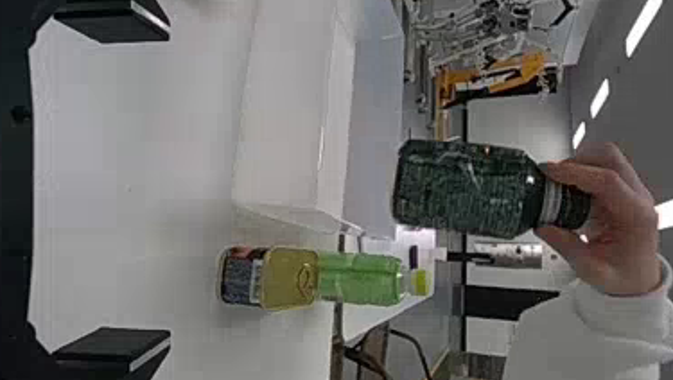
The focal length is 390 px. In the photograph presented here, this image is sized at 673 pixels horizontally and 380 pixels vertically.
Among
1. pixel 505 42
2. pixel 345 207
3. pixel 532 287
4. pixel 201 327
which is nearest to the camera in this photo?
pixel 201 327

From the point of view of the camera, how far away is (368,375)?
1.813 m

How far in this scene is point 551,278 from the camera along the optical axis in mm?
6789

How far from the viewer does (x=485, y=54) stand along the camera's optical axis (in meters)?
4.549

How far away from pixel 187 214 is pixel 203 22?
0.159 metres

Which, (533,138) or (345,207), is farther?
(533,138)

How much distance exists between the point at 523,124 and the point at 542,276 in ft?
9.238

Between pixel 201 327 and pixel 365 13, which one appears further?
pixel 365 13

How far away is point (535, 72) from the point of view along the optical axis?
5.301m

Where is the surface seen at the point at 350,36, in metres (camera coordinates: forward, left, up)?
(0.629, -0.024, 0.250)

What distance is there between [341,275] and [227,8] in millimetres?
302

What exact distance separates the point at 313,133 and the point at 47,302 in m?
0.206

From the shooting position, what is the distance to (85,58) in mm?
235

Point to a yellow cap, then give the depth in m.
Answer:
[419, 282], 0.442 m

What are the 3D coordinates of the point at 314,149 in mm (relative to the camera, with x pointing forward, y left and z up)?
(325, 17, 34)

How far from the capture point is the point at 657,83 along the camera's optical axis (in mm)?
3976

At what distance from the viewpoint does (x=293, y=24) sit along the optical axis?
366mm

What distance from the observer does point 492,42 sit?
14.120 feet
